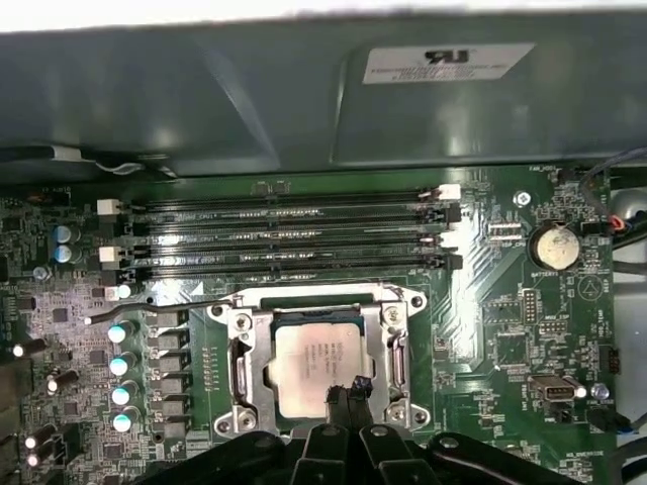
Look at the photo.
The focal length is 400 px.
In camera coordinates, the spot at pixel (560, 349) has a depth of 194 mm.
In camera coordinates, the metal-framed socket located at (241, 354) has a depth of 189 mm.
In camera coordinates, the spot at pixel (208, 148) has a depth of 151 mm.
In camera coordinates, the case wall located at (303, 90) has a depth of 93 mm.
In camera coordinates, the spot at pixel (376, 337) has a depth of 185 mm.
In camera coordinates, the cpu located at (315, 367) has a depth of 184 mm.
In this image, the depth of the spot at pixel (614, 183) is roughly 208 mm.
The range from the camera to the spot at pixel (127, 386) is 187 mm.
